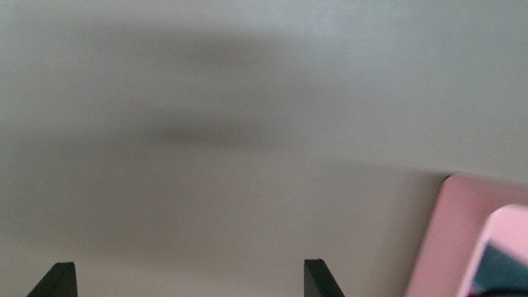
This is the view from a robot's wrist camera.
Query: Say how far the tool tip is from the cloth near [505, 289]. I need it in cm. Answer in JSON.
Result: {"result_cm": 42.6}
